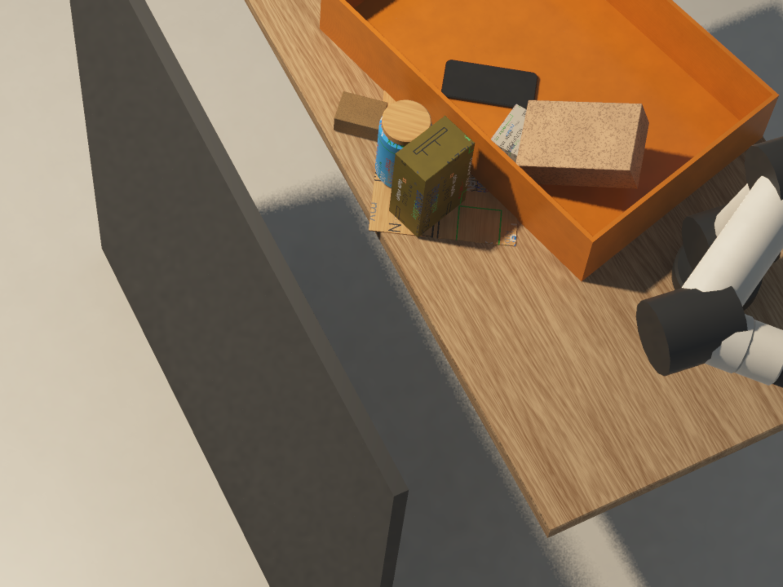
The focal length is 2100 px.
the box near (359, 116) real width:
0.07 m
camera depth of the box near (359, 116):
3.23 m
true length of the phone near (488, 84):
0.14 m
